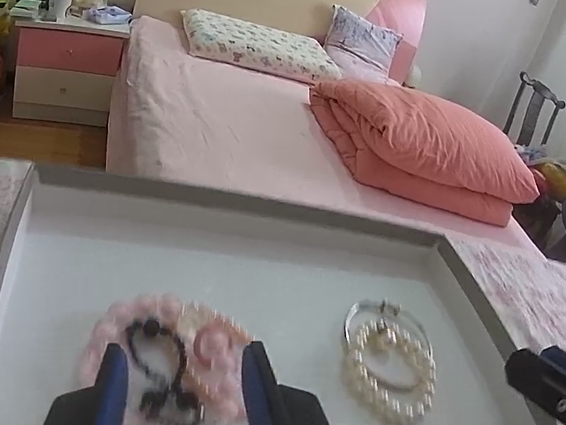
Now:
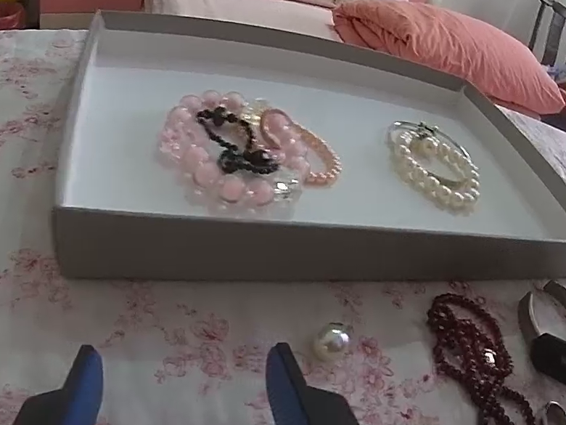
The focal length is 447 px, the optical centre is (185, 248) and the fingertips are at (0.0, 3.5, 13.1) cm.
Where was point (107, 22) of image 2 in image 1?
[43, 174]
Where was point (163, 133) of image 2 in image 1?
[85, 356]
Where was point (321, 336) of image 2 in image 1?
out of view
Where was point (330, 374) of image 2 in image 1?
out of view
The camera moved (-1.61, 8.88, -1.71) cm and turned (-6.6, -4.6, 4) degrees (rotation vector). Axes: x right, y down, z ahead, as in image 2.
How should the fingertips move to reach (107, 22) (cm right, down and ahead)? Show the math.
Match in image 1: (43, 174)
Lens distortion: too large to triangulate
Depth ≈ 28.0 cm
Right of the camera ≈ -5.4 cm
Down from the camera ≈ -15.8 cm
From the fingertips = (right, down, depth) − fingertips = (-5.4, -15.8, 28.0) − (0.0, 3.5, 13.1) = (-5.4, -19.3, 14.9) cm
Would the fingertips close on that exact spot? no
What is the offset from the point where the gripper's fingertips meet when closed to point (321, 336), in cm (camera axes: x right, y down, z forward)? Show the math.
Match in image 1: out of view, so can't triangulate
Depth ≈ 15.4 cm
Right of the camera ≈ 4.9 cm
Down from the camera ≈ 3.2 cm
From the fingertips = (right, down, depth) − fingertips = (4.9, 3.2, 15.4) − (0.0, 3.5, 13.1) = (4.9, -0.3, 2.3) cm
Would the fingertips close on that exact spot? no
